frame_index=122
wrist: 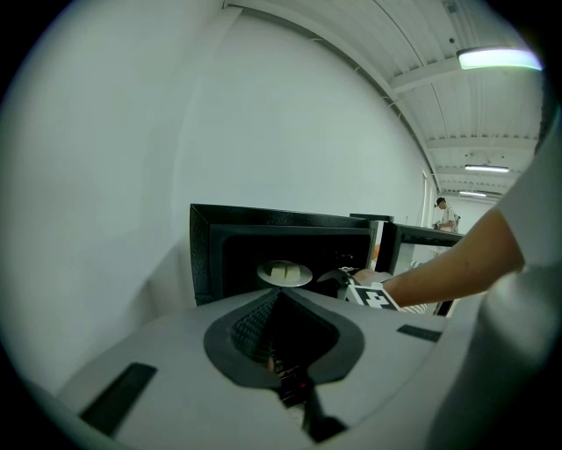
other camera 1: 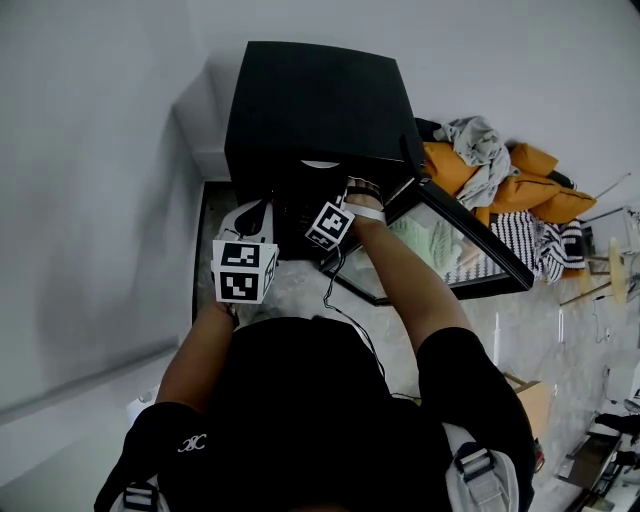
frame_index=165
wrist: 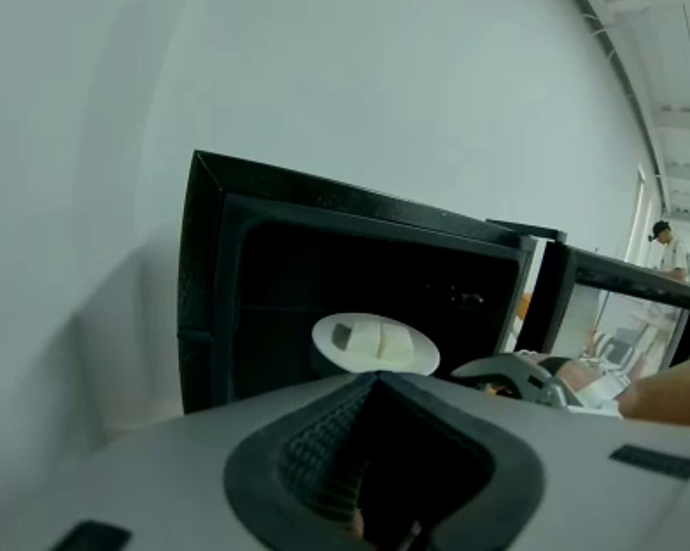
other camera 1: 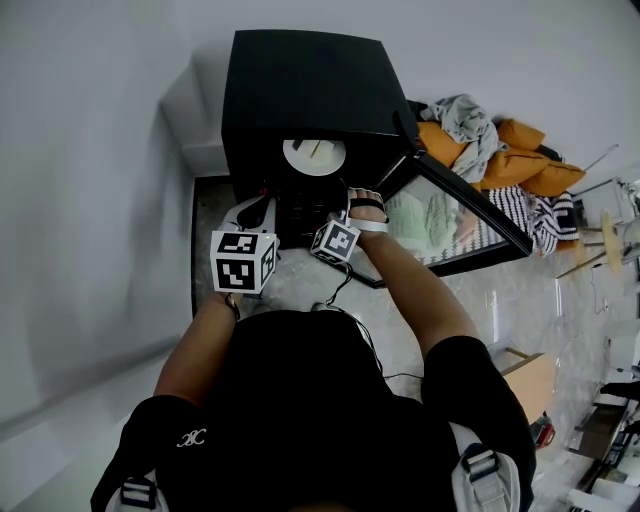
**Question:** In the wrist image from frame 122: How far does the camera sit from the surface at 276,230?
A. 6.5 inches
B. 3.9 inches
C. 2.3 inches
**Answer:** A. 6.5 inches

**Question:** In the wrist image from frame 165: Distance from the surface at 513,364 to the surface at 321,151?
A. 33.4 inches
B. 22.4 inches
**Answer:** B. 22.4 inches

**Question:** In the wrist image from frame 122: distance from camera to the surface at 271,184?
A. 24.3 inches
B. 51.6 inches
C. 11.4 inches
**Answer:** A. 24.3 inches

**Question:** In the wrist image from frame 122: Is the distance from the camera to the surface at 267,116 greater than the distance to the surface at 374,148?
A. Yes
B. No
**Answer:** B. No

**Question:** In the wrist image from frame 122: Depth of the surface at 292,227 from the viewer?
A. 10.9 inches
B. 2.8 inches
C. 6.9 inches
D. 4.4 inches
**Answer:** C. 6.9 inches

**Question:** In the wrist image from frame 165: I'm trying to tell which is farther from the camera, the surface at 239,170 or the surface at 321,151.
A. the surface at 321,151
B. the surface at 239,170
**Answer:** A. the surface at 321,151

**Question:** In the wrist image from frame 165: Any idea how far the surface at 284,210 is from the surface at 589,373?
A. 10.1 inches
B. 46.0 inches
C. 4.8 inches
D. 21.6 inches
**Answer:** A. 10.1 inches

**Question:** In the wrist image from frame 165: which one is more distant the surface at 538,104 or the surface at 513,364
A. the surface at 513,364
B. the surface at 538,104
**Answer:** B. the surface at 538,104

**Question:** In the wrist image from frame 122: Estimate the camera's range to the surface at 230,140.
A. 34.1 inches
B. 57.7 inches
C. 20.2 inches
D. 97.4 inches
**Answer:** C. 20.2 inches

